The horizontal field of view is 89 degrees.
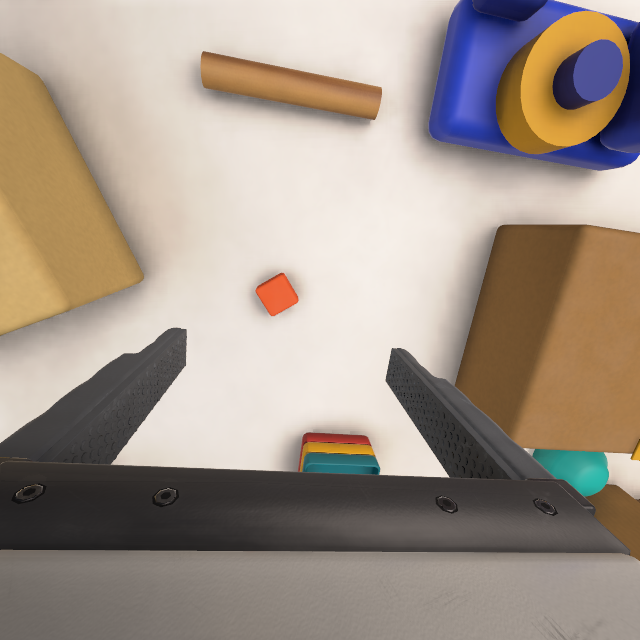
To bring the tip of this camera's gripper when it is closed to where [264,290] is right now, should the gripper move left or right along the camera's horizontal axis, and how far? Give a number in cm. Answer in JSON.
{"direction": "left", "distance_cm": 4.8}

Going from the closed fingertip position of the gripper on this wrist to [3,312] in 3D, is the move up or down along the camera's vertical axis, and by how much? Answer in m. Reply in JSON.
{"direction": "up", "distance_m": 0.029}

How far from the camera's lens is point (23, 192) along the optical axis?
0.796ft

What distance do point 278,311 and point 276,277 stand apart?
41 millimetres

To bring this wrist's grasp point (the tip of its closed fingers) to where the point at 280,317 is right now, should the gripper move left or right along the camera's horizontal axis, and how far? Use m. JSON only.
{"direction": "left", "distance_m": 0.033}

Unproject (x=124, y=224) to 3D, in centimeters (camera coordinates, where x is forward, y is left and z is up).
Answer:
(36.8, 22.4, 10.9)

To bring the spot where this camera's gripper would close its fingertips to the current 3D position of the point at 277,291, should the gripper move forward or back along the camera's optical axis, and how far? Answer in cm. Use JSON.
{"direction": "forward", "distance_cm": 17.7}

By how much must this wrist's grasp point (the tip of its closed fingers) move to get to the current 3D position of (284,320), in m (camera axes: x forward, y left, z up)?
(0.213, 0.028, 0.022)

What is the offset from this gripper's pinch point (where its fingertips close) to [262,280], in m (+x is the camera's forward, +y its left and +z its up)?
(0.196, 0.054, 0.072)

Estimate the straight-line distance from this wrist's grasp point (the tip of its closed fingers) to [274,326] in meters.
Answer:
0.22

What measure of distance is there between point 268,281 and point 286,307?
3.8 centimetres

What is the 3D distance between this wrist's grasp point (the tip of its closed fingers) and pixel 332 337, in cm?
22.9

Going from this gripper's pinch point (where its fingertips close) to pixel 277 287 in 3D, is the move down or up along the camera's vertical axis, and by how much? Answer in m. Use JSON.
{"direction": "up", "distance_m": 0.062}

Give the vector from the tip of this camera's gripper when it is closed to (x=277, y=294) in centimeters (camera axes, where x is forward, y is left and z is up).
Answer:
(17.8, 3.3, 5.4)

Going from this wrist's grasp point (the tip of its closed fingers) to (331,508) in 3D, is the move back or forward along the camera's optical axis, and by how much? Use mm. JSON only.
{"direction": "back", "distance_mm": 141}

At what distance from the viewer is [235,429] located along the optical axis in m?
0.46

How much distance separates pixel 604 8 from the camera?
0.35 m

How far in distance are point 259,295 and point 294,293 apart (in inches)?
1.64

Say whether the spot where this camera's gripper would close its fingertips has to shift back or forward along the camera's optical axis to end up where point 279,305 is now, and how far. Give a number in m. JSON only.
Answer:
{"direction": "forward", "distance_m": 0.182}

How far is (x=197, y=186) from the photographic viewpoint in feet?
1.20
